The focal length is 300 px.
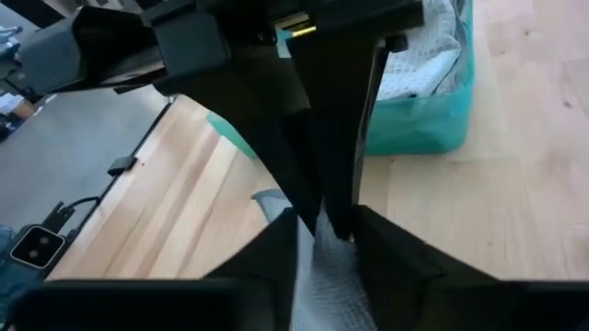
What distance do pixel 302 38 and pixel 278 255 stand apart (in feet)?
0.171

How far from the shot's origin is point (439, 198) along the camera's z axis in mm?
228

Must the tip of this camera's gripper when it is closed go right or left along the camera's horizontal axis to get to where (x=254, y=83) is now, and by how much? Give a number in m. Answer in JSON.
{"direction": "left", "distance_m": 0.022}

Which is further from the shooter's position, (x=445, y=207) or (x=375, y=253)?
(x=445, y=207)

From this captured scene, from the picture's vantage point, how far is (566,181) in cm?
19.7

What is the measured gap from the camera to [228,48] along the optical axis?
0.081 metres

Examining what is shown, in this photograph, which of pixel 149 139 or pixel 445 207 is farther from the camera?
pixel 149 139

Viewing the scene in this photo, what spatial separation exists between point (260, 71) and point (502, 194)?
0.202 m

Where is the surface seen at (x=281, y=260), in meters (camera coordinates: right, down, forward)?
(-0.003, 0.021, 0.066)

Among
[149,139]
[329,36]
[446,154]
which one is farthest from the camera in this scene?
[149,139]

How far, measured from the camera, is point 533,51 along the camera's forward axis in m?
0.282

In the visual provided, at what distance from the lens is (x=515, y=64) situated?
28.1 centimetres

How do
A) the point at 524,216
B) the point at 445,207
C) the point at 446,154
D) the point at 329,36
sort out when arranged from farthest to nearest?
1. the point at 446,154
2. the point at 445,207
3. the point at 524,216
4. the point at 329,36

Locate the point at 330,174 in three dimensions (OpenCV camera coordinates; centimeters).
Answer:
(1.2, 0.2, 9.7)

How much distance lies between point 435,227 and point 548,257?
2.49 inches

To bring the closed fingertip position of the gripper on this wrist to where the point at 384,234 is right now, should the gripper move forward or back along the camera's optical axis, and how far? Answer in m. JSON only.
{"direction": "back", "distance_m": 0.030}

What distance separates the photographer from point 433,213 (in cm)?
22.2

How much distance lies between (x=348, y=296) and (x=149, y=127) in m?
0.549

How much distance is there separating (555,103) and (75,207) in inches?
22.63

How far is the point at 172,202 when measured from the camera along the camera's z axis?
36.9 cm

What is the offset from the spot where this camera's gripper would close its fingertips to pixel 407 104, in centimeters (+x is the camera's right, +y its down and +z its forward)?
(7.3, -6.5, 10.9)

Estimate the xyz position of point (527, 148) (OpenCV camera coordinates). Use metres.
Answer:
(0.177, -0.014, 0.223)

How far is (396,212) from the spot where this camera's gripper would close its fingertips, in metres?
0.145

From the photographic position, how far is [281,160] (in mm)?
99

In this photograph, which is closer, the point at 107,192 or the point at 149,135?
the point at 107,192

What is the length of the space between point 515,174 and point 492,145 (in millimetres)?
32

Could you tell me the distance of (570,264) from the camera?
0.554 ft
